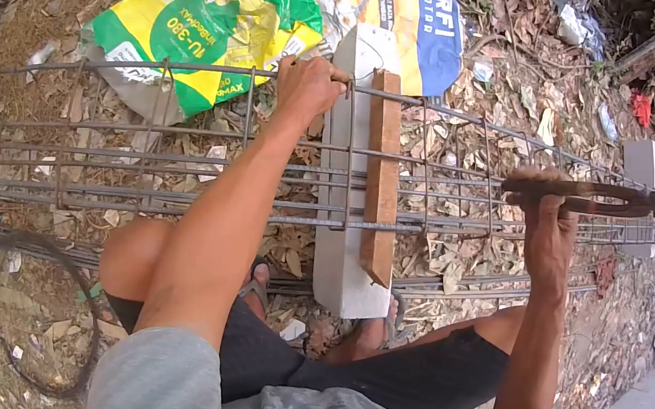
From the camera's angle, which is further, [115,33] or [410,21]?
[410,21]

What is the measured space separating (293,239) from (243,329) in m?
0.344

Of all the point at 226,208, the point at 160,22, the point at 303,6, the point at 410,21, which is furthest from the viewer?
the point at 410,21

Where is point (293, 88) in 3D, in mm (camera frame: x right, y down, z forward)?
(-46, -157, 425)

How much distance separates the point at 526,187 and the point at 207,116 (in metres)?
0.640

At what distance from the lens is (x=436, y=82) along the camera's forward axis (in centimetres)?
82.3

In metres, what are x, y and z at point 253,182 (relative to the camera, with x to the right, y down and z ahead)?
(-0.079, -0.023, 0.346)

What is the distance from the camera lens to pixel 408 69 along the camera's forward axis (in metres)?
0.808

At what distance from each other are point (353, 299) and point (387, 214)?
0.165 m

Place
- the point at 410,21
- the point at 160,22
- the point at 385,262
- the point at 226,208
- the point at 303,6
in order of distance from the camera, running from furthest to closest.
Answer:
the point at 410,21 > the point at 303,6 > the point at 160,22 > the point at 385,262 > the point at 226,208

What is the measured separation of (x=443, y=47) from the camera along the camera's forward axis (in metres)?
0.810

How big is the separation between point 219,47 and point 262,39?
99 millimetres

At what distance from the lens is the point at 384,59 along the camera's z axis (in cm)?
60.5

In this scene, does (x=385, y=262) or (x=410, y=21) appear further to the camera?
(x=410, y=21)

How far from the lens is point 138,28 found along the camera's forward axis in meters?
0.566

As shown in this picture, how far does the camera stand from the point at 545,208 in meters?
0.299

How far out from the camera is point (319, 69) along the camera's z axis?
1.436 ft

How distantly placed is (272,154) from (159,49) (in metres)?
0.480

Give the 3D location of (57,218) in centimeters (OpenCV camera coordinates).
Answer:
(-61.7, 2.9, 56.4)

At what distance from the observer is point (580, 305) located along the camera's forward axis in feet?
3.270

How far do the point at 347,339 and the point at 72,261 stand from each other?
676mm

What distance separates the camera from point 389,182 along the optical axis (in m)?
0.536

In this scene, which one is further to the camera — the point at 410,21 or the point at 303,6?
the point at 410,21
